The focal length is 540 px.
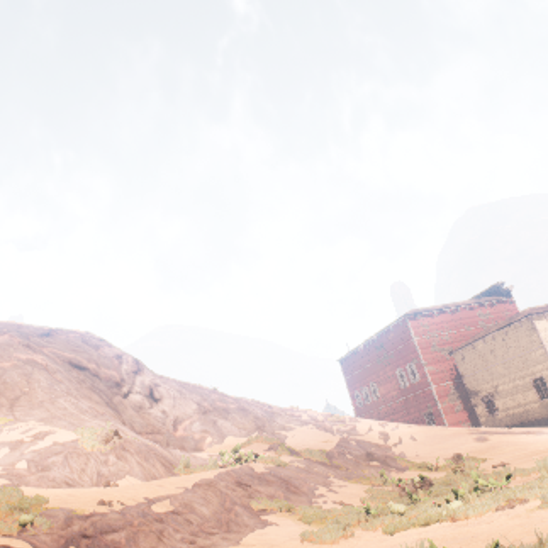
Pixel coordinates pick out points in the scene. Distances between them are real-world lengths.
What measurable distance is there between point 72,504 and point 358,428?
966 inches

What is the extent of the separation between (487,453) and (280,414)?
11.8 meters

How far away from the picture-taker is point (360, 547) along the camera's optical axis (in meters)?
9.93

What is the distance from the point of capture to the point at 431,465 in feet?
80.0

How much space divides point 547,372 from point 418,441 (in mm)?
14014

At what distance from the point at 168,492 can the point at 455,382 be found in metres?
41.4

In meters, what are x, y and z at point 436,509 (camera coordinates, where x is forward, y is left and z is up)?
(10.93, -2.86, -4.05)

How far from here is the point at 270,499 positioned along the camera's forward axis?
47.1 ft

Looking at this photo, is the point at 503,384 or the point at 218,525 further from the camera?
the point at 503,384

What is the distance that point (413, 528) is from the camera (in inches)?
420

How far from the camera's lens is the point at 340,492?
17.0 m

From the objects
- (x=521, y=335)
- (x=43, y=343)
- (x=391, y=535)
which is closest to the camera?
(x=391, y=535)

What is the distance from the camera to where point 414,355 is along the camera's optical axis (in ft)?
166

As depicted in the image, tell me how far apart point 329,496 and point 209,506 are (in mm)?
4608

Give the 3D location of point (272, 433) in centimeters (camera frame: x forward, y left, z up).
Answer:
(2889, 20, -750)

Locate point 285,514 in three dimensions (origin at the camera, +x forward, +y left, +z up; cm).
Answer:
(1364, -21, -524)

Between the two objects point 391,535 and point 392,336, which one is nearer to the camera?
point 391,535

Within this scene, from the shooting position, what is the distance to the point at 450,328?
51.7 meters

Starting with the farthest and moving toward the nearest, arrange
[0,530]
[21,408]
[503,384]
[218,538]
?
1. [503,384]
2. [21,408]
3. [218,538]
4. [0,530]

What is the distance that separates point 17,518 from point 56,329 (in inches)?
718

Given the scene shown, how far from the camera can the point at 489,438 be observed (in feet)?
101

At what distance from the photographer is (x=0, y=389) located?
18.3 m
